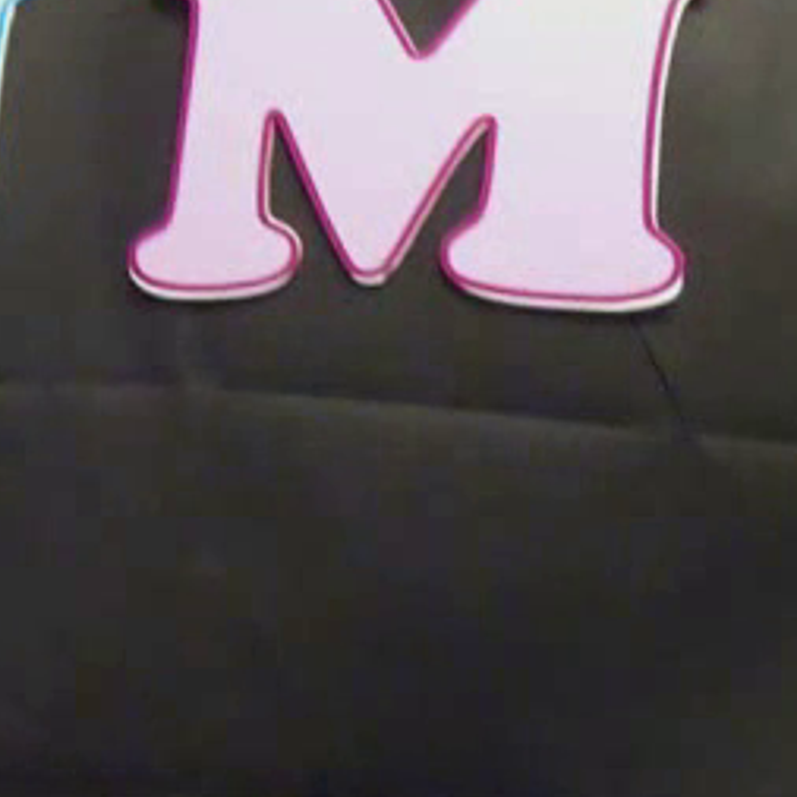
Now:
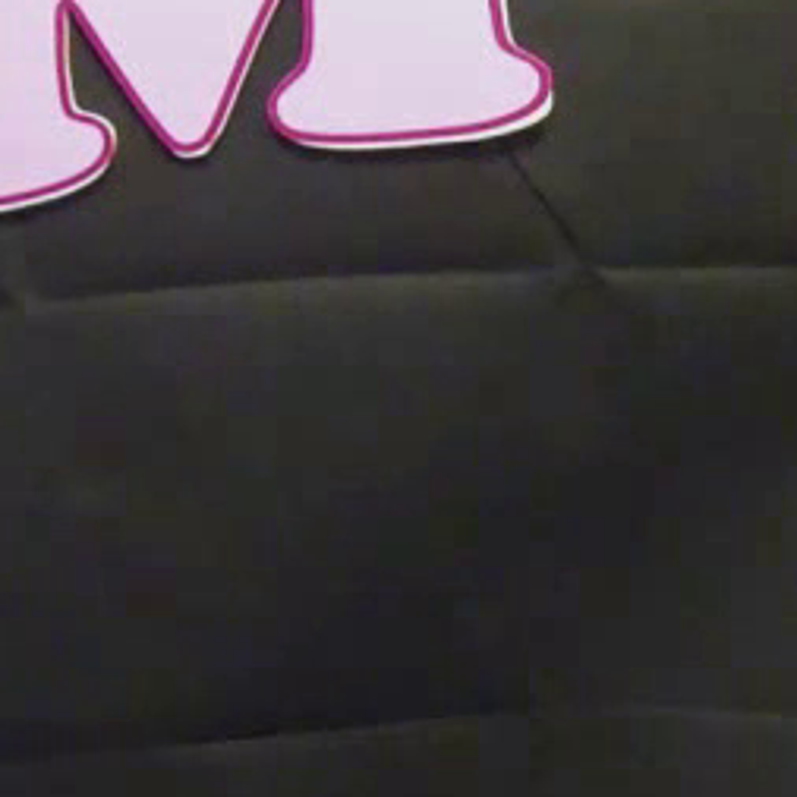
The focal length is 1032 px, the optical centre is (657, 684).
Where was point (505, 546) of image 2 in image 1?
[579, 605]
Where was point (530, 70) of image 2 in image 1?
[667, 254]
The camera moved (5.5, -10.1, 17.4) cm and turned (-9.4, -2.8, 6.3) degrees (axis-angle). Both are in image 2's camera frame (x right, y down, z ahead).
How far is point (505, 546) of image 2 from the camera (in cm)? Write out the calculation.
Same point in image 1: (579, 605)
Lens distortion: too large to triangulate
Estimated depth ≈ 60.8 cm
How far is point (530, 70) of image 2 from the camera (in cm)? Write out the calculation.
Same point in image 1: (667, 254)
Lens distortion: too large to triangulate
Estimated depth ≈ 42.4 cm
